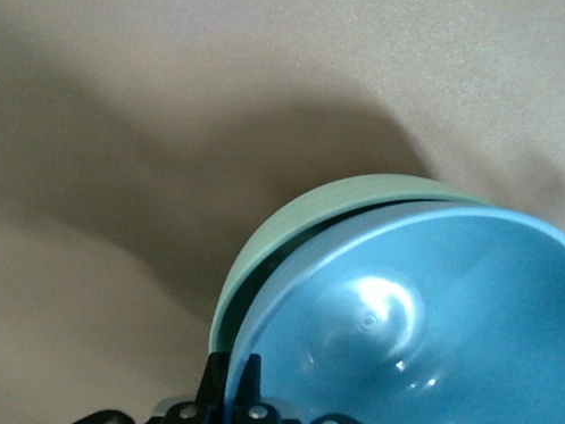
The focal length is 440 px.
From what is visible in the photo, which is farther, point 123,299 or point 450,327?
point 123,299

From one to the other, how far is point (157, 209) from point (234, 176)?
3.7 centimetres

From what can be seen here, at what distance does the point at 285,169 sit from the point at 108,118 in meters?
0.073

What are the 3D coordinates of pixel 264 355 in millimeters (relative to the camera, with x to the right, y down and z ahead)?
(-7, 57, 172)

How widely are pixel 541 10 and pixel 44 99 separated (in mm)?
184

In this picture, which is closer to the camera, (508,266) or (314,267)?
(314,267)

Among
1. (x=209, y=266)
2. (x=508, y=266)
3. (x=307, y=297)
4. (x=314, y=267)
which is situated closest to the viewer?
(x=314, y=267)

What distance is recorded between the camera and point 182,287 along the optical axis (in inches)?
8.35

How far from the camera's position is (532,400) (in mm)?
162

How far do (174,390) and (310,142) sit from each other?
16.7 centimetres

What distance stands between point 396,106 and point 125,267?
0.139 meters

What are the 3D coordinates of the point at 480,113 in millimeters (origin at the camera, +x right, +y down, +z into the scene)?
(80, -40, 182)

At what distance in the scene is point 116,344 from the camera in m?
0.228

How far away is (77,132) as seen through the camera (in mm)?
168

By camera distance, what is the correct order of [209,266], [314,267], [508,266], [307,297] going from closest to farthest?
1. [314,267]
2. [508,266]
3. [307,297]
4. [209,266]

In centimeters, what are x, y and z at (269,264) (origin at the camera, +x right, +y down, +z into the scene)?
(-0.5, 1.9, 15.9)

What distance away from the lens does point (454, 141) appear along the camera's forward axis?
0.188 meters

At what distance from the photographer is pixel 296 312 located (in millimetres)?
182

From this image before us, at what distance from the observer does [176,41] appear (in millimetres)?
156

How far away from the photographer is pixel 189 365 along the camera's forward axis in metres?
0.241

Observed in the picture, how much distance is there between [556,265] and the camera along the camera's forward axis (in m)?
0.142

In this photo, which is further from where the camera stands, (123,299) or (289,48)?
(123,299)

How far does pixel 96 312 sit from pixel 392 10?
0.617 feet
